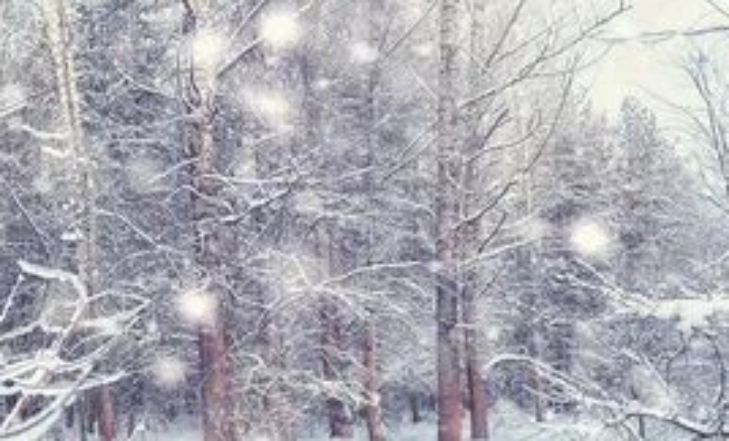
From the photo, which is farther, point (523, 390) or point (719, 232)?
point (523, 390)

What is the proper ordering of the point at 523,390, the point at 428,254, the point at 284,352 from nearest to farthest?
1. the point at 284,352
2. the point at 428,254
3. the point at 523,390

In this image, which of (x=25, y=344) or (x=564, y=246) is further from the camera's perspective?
(x=564, y=246)

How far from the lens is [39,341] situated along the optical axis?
632 inches

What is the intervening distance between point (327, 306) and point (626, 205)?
17655mm

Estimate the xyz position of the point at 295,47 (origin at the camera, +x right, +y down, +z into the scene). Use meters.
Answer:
(-1.26, -3.09, 16.67)

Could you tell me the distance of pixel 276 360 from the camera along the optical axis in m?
12.5

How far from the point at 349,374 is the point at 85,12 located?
416 inches

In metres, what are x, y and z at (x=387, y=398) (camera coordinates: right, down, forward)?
(0.72, 5.80, 30.64)

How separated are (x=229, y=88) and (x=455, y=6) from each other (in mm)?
5182

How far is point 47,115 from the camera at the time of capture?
20735 millimetres

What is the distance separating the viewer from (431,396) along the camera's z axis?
102ft

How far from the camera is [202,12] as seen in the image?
9787mm

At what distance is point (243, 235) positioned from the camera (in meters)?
12.1

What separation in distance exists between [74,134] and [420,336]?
12.6 metres

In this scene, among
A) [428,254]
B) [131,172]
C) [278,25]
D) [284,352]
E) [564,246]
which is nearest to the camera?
[278,25]

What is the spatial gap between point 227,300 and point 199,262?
0.55 m

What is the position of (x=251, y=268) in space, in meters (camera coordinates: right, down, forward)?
(-1.42, 0.59, 11.67)

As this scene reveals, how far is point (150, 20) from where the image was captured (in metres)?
19.3

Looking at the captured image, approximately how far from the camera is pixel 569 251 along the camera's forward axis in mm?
26390

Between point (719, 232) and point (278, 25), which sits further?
point (719, 232)

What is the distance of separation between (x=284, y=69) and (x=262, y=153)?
6.70ft

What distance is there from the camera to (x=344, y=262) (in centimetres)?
2101
